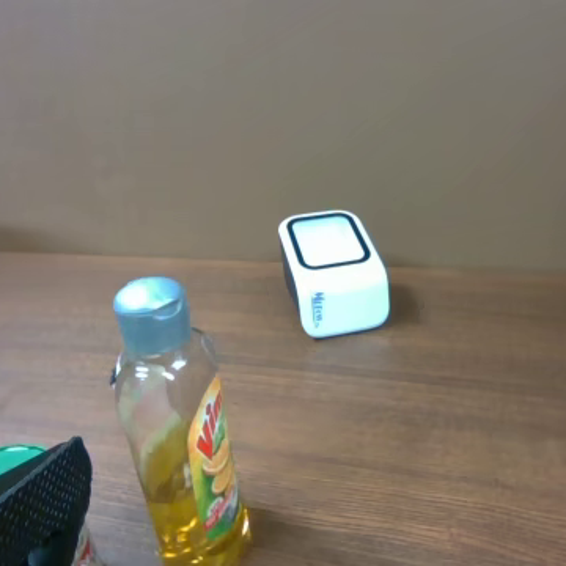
(1) If the arm was aimed at the white barcode scanner but stopped at the bottle seen at column 169, row 385, on which side of its target did it miss, left or right?
Solution: left
(2) In this photo, which edge of the bottle seen at column 169, row 385 faces toward the white barcode scanner: right or left?
Solution: right
(3) If a banner gradually covered the image from the bottom up, which of the white barcode scanner or the bottle seen at column 169, row 385 would be hidden first?
Solution: the bottle
(4) Would the white barcode scanner take up more of the picture if it were relocated to the bottle seen at column 169, row 385's position?
Solution: yes
(5) Which of the bottle seen at column 169, row 385 or the white barcode scanner would a ball rolled straight from the camera at constant speed hit first, if aimed at each in turn?
Solution: the bottle
